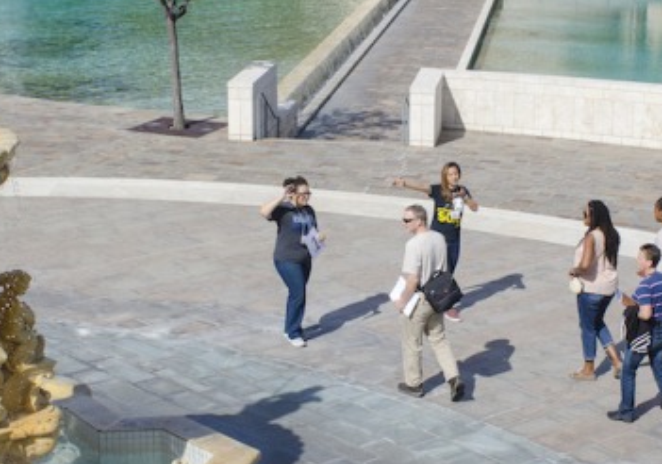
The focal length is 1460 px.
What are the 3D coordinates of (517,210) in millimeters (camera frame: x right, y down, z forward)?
(2197, -255, 17095)

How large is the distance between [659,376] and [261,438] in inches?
119

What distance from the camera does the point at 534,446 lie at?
10642 mm

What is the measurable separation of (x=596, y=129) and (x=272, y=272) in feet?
25.1

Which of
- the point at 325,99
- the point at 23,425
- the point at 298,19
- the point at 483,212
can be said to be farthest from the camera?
the point at 298,19

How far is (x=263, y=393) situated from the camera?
11745 millimetres

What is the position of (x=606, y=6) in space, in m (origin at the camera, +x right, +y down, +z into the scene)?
(8.33, -6.82, 43.74)

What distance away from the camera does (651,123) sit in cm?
2019

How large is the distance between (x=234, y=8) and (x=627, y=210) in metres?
24.2

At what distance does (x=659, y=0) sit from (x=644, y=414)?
36224 millimetres

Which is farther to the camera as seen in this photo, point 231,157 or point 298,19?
point 298,19

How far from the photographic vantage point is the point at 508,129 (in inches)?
840

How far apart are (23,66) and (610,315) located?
20256 mm

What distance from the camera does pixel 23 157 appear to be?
778 inches

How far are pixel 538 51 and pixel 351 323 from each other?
22.2 metres

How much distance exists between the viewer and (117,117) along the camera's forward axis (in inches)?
888

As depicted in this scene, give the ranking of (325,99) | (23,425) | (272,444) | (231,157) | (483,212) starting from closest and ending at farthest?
(23,425) < (272,444) < (483,212) < (231,157) < (325,99)

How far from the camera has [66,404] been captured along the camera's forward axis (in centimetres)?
1069

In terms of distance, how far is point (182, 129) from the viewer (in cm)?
2146

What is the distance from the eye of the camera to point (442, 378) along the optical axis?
472 inches

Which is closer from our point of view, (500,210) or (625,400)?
(625,400)

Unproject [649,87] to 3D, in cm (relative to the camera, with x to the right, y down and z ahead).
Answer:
(445, -201, 2019)

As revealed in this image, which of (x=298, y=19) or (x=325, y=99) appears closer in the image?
(x=325, y=99)
